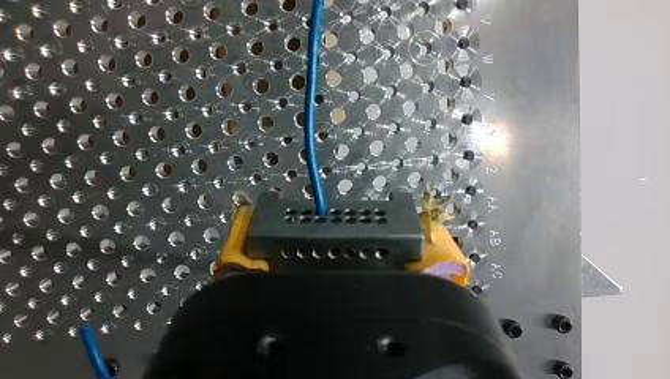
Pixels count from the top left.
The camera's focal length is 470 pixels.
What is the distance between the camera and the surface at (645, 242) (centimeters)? About 29.7 centimeters.
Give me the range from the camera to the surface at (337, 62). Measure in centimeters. About 26.6 centimeters.
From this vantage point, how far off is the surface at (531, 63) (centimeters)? About 26.9 centimeters.
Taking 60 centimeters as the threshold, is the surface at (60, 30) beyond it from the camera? No.
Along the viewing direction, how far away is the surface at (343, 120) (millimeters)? About 275 millimeters.
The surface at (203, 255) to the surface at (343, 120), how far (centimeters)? About 11.8 centimeters.
